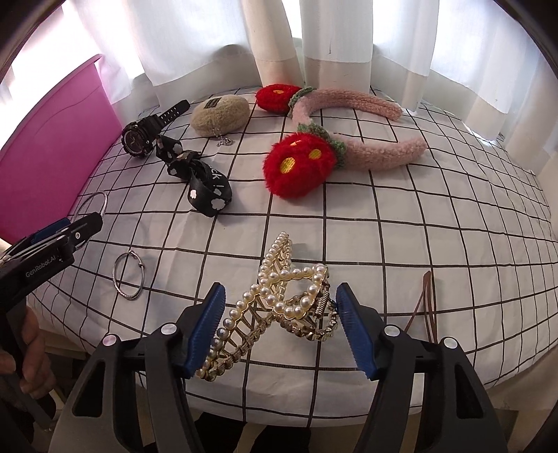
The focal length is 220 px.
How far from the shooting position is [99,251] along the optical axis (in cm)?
18.2

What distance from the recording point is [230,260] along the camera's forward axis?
16.5 centimetres

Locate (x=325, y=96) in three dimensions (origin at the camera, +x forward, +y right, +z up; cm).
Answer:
(23.2, 5.8, 18.4)

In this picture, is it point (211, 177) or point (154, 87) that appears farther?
point (154, 87)

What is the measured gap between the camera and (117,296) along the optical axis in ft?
0.512

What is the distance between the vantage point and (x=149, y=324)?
0.468ft

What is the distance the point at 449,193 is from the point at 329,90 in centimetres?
19.7

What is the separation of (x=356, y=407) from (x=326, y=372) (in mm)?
38

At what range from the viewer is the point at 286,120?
0.800 feet

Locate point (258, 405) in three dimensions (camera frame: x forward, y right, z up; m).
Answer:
(0.114, -0.015, -0.116)

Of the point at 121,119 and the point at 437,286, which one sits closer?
the point at 437,286

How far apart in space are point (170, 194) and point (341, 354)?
21.6 cm

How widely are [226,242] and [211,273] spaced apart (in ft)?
0.094

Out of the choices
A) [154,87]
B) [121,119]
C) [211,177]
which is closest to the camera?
[211,177]

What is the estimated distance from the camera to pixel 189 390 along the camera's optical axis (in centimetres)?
11.9

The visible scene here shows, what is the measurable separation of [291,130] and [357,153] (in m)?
0.096

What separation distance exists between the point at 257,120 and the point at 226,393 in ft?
0.967

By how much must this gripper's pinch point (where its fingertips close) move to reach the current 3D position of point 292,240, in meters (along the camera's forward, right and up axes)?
(0.039, 0.008, 0.034)

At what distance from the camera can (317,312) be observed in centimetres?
9.9

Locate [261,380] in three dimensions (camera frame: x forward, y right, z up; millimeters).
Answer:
(122, -13, -97)

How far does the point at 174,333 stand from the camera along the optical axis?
0.069 meters

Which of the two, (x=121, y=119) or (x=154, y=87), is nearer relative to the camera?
(x=154, y=87)

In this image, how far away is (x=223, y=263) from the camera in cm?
16.4

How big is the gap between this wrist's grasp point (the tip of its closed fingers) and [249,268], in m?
0.042

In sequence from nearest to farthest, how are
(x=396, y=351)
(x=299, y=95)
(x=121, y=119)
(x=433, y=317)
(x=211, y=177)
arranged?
(x=396, y=351)
(x=433, y=317)
(x=211, y=177)
(x=299, y=95)
(x=121, y=119)

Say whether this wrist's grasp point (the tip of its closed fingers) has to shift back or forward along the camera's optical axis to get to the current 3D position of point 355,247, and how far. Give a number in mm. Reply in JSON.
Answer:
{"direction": "forward", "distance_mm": 31}

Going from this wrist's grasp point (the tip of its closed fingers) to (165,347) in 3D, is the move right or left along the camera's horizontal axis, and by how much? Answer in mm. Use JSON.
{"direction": "left", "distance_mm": 42}
